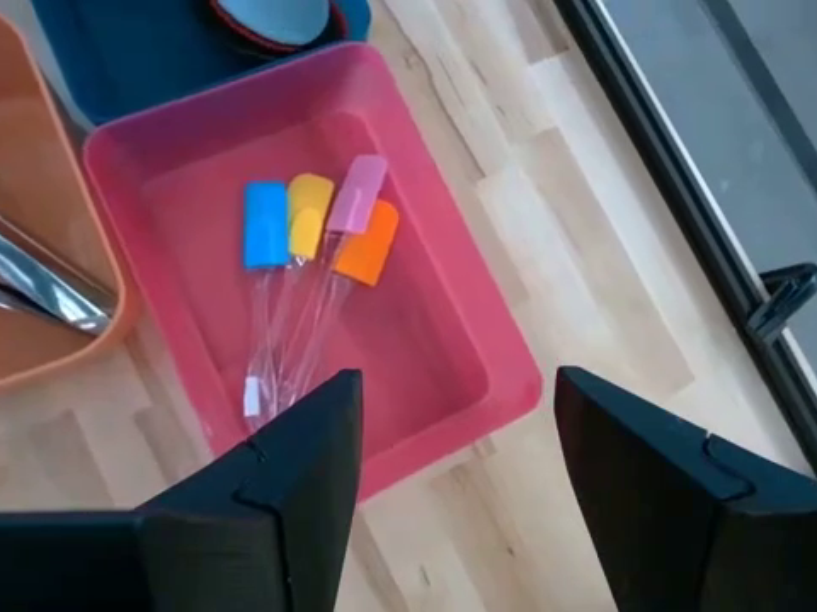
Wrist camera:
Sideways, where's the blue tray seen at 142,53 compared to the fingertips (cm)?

20.7 cm to the left

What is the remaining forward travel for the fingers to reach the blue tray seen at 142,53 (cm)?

About 33.1 cm

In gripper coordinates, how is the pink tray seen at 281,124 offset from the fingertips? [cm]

10.8 cm to the left, then 3.5 cm up, then 31.4 cm forward

